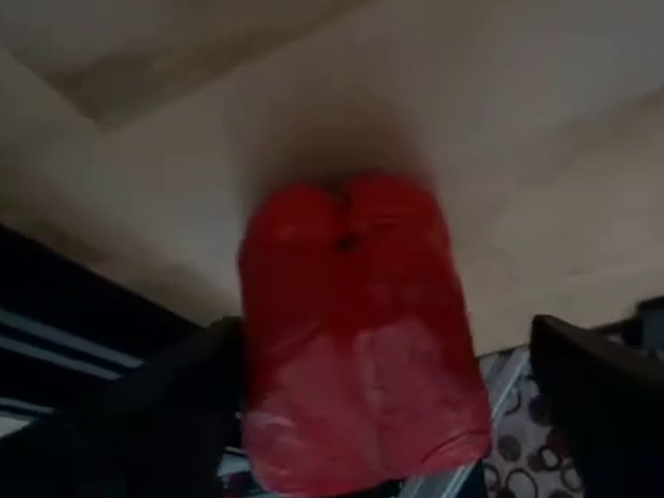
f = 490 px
(1) Guess how far the spot at [217, 173] is from the lens. (in centimetres)
Solution: 11.5
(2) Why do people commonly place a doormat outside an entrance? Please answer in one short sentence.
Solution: It allows visitors to wipe dirt from their shoes before entering.
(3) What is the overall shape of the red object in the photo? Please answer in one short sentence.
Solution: The red object is blocky with rounded upper corners, and it widens towards the bottom.
(4) What's the range from the camera to the spot at [244, 64] in centimetres?
Solution: 9.0
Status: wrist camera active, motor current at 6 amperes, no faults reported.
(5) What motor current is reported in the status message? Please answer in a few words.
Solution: 6 amperes
(6) Range to the spot at [359, 329] in centimetres?
Solution: 9.4
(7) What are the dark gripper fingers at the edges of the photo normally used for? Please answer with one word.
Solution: Grasping
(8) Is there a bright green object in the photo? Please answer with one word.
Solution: No
(9) Which one is more in the foreground, the spot at [76, 415] or the spot at [445, 376]?
Solution: spot at [76, 415]
